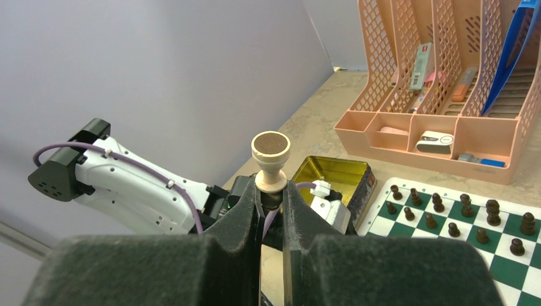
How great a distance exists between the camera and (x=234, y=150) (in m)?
0.910

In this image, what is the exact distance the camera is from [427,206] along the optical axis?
490 mm

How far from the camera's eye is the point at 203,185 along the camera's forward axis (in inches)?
16.79

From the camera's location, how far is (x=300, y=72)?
982 mm

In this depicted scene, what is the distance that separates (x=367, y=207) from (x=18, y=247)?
0.793 m

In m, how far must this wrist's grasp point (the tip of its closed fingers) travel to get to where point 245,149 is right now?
0.793

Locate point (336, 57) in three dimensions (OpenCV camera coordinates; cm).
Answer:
(22.2, -36.6, 101.2)

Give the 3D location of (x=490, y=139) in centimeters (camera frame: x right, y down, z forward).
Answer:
(36.8, -3.0, 47.0)

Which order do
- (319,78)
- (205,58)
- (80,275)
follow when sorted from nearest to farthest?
(80,275)
(205,58)
(319,78)

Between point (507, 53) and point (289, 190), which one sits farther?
point (507, 53)

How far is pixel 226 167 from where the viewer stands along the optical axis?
0.910 meters

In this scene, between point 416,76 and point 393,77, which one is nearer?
point 416,76

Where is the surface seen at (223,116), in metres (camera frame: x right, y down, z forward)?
(-0.162, -0.126, 0.861)

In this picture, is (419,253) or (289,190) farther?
(289,190)

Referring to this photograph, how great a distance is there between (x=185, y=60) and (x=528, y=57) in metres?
0.769

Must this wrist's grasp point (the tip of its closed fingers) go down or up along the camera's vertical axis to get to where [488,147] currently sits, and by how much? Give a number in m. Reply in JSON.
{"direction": "up", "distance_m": 0.033}

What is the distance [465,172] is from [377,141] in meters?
0.177

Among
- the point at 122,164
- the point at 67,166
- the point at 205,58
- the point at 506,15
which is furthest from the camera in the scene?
the point at 205,58

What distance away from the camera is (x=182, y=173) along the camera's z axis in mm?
829

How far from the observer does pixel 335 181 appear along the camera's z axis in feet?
2.135

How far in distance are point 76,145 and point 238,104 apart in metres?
0.555

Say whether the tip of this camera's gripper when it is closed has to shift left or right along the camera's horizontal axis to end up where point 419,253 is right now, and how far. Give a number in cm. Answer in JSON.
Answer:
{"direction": "right", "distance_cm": 1.9}

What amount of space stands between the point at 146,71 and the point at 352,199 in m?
0.595

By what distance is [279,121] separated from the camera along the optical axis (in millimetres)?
982

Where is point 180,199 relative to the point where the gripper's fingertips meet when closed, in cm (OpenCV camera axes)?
(-13.5, 4.4, 24.6)

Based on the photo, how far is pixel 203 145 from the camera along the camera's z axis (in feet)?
2.777

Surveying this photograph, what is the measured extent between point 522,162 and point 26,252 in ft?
3.415
